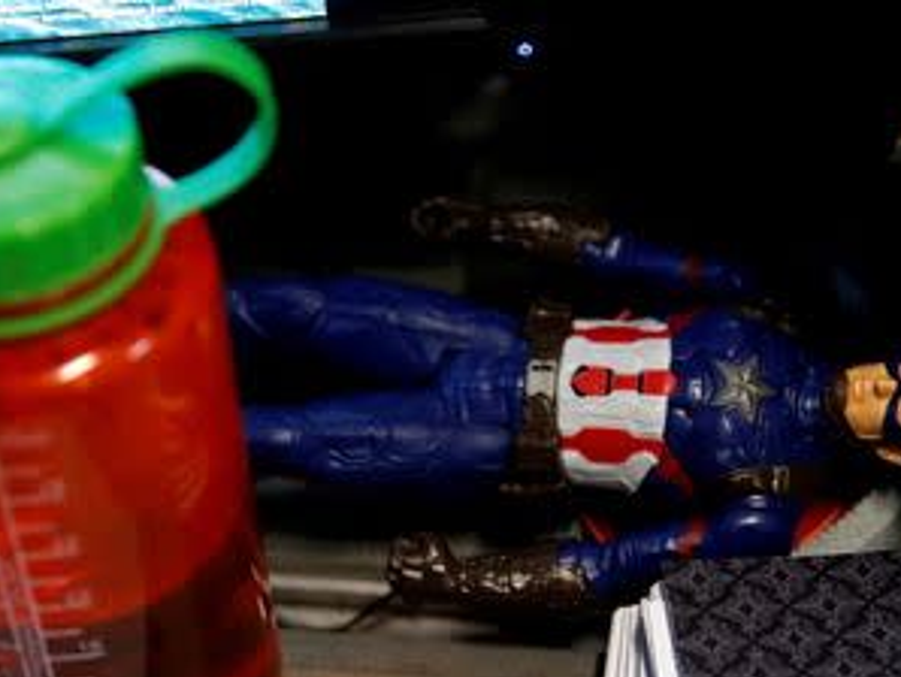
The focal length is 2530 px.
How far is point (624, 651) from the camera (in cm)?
74.6
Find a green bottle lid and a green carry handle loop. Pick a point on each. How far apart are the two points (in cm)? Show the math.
Green bottle lid: pixel (28, 185), depth ≈ 59.2 cm
Green carry handle loop: pixel (176, 64), depth ≈ 61.3 cm
Difference in the image plane ≈ 4.5 cm
Depth difference = 61.3 - 59.2 = 2.1 cm
Distance = √(difference in the image plane² + depth difference²) = √(4.5² + 2.1²) = 5.0 cm
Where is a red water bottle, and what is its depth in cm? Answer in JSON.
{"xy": [61, 433], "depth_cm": 62.4}
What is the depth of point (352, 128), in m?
0.880
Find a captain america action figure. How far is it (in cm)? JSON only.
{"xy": [582, 412], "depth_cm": 80.0}
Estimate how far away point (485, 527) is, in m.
0.831
